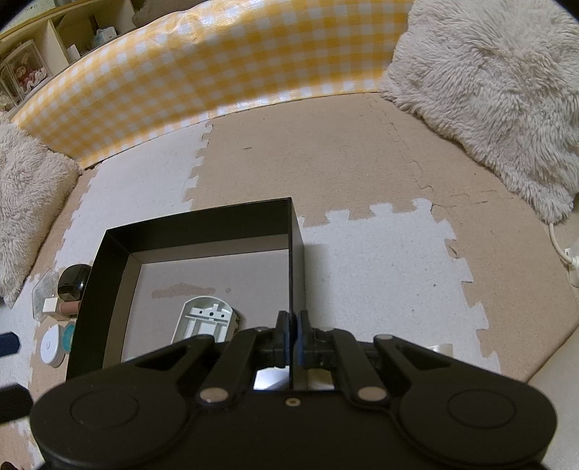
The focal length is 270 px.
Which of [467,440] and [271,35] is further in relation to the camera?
[271,35]

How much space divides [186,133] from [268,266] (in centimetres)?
35.4

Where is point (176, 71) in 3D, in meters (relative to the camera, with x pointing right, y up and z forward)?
(-0.199, 0.299, 0.344)

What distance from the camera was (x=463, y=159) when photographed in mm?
295

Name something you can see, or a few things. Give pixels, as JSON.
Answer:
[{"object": "teal ring", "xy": [70, 336]}]

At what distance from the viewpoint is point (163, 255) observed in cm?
26.9

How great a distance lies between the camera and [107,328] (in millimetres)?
214

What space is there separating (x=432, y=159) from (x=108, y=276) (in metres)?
0.404

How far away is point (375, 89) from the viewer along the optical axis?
1.357 ft

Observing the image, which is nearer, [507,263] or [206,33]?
[507,263]

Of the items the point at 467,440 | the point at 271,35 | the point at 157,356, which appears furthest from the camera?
the point at 271,35

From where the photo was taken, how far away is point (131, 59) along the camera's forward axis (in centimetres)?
29.5

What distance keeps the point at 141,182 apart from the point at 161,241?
20.9cm

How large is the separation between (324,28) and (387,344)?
17.40 inches

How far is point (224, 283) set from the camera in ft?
0.826

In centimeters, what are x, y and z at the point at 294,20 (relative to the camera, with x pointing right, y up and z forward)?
(-0.2, 34.6, 29.4)

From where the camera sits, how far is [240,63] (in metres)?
0.359

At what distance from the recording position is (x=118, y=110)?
386 mm
